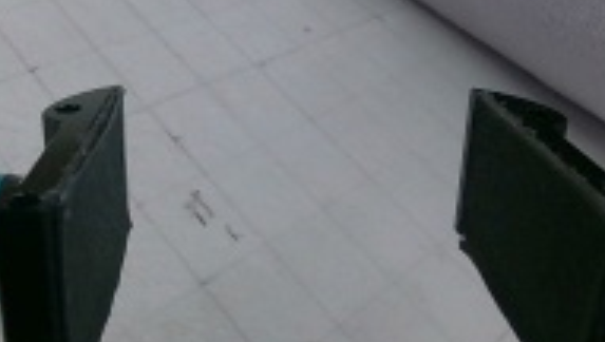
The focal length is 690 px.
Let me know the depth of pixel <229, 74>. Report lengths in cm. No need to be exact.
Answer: 19
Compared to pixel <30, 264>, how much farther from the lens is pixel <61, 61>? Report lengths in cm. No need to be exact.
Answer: 10
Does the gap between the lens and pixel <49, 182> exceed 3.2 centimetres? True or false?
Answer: true
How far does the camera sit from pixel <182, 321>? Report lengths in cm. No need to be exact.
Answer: 14
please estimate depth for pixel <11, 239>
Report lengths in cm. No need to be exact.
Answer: 7
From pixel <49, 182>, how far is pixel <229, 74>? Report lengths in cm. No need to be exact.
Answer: 13
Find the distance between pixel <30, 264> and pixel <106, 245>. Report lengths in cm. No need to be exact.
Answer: 2
